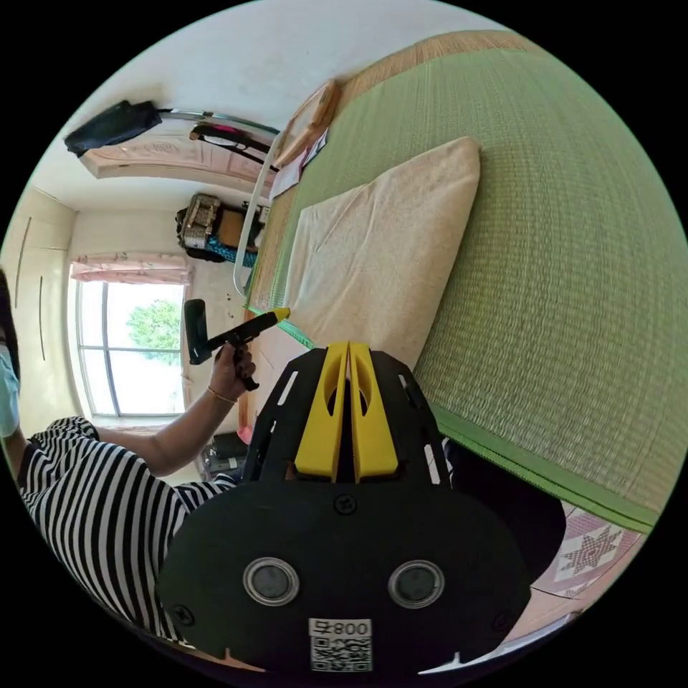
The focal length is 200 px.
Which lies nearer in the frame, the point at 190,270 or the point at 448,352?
the point at 448,352

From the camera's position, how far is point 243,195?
1417 mm

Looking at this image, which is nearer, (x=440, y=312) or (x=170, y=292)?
(x=440, y=312)

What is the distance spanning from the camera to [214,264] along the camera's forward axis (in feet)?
7.076

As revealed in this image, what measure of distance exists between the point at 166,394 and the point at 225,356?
126.44 inches

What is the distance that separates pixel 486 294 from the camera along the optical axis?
0.150 meters

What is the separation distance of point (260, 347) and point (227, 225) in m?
1.539

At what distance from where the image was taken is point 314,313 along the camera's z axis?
12.23 inches

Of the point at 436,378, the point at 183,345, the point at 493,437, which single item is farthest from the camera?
the point at 183,345

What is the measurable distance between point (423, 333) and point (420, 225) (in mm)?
118

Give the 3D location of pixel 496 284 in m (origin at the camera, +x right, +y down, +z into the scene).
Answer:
(0.135, -0.057, 0.141)

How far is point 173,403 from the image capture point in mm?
2354

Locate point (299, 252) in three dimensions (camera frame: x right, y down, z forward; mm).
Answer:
(-86, -188, 359)

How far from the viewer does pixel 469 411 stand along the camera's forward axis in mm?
153

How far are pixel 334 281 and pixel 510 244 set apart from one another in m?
0.227

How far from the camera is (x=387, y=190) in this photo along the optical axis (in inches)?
8.15

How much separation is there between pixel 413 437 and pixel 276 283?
573 mm

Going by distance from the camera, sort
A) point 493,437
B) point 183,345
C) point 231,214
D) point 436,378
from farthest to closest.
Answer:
point 183,345 → point 231,214 → point 436,378 → point 493,437

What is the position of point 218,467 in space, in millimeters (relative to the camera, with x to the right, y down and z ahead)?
(-1828, 1722, 2264)

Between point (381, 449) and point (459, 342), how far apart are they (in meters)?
0.146

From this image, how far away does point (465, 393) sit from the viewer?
15.8 cm

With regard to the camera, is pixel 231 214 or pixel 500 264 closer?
pixel 500 264

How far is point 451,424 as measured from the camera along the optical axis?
16.4 cm
